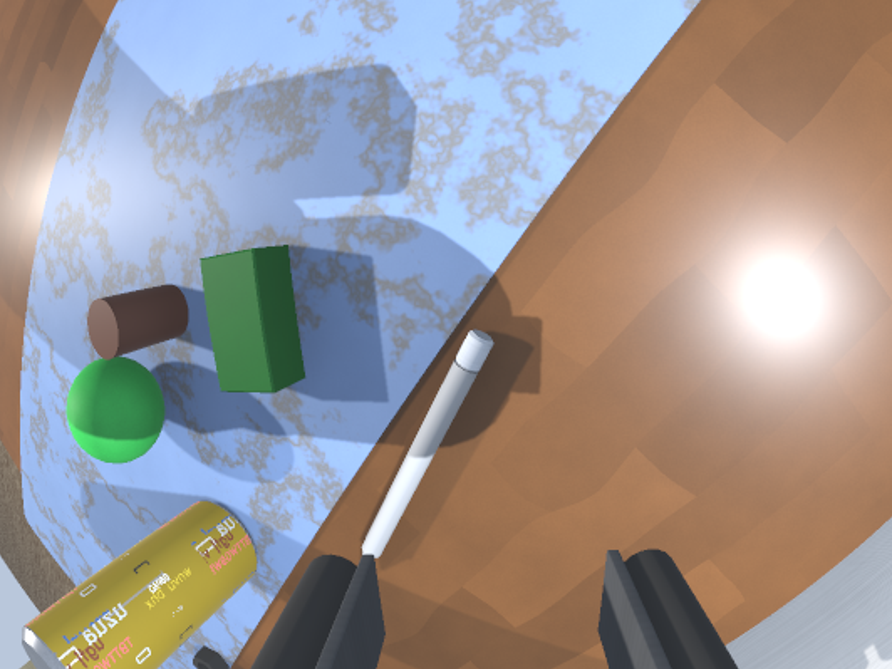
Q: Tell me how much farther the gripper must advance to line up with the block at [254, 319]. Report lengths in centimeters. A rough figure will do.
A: 11 centimeters
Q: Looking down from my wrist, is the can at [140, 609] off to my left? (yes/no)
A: Yes
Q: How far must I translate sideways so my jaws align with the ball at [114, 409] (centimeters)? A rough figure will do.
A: 17 centimeters left
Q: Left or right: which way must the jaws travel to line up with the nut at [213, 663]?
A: Left
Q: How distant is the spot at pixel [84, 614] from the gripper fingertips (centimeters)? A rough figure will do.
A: 19 centimeters
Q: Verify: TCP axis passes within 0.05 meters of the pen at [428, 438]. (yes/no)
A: Yes
